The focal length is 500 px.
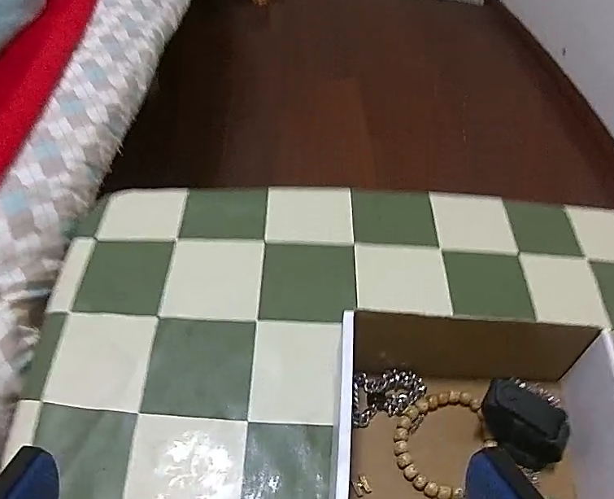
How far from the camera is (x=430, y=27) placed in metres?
1.80

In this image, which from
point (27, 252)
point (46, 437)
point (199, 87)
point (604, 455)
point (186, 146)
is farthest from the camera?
point (199, 87)

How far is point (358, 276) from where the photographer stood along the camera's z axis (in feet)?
1.29

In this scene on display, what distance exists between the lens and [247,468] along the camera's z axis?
28.7 cm

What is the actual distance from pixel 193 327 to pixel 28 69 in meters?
0.45

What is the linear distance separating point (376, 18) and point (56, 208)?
1.72m

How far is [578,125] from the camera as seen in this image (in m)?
1.41

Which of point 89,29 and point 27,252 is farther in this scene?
point 89,29

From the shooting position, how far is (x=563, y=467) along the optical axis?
28.9 cm

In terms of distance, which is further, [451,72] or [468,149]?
[451,72]

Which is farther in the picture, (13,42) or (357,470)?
(13,42)

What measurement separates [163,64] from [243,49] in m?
0.27

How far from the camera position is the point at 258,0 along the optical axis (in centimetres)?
191.1

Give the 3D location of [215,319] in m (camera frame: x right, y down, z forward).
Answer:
(-0.067, 0.051, 0.360)

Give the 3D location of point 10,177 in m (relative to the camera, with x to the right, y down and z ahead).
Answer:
(-0.293, -0.079, 0.433)

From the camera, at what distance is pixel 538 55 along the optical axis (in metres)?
1.64

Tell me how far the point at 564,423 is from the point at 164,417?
0.844ft

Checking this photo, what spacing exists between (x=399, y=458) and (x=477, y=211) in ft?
0.83

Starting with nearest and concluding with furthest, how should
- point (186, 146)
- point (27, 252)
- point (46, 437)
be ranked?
point (46, 437) → point (27, 252) → point (186, 146)

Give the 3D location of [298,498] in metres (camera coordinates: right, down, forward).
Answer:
(-0.003, 0.149, 0.275)

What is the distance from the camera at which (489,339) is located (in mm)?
298

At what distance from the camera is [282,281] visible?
38.6cm

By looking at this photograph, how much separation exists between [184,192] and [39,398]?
227mm
